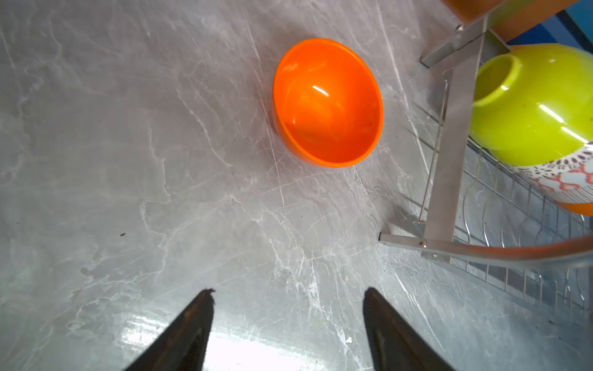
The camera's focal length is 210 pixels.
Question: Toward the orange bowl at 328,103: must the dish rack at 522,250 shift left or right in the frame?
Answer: left

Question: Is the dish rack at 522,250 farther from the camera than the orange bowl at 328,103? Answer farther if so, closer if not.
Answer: closer

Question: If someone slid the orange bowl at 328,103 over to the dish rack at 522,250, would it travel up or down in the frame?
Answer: down

